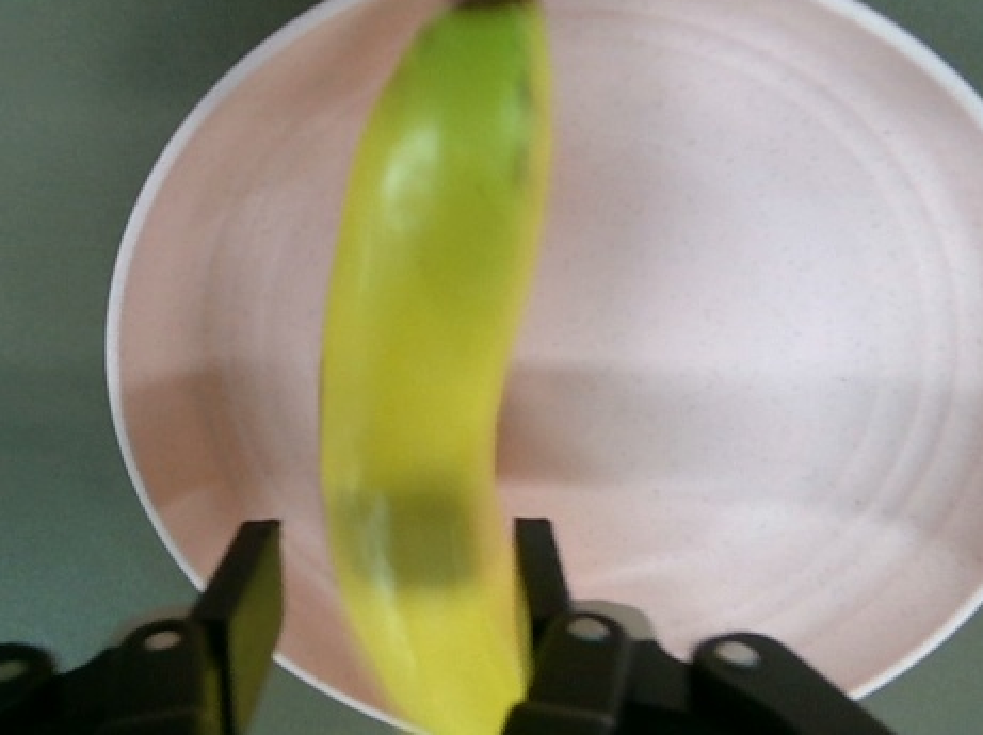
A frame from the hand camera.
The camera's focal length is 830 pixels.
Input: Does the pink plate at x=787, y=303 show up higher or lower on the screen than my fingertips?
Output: higher
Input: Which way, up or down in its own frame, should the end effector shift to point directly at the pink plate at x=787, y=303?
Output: up
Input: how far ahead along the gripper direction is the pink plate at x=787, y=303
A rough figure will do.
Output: 2 cm
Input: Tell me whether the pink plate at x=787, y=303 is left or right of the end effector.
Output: right
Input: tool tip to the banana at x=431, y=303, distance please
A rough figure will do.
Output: 6 cm
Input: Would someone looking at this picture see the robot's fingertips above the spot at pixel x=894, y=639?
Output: yes
